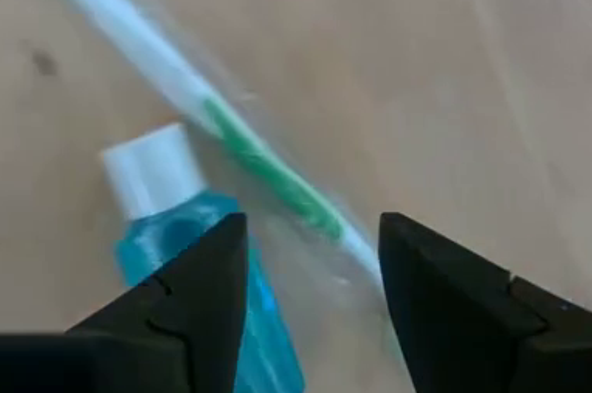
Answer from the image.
**To crop the green-handled toothbrush near (208, 119) out of the photo while keeping the teal tube near (265, 350), which edge should you trim from: top or bottom?
A) top
B) bottom**
A)

**Rotating the picture 90 degrees counterclockwise, which would sit farther right, the green-handled toothbrush near (208, 119) or the teal tube near (265, 350)?
A) the green-handled toothbrush
B) the teal tube**
B)

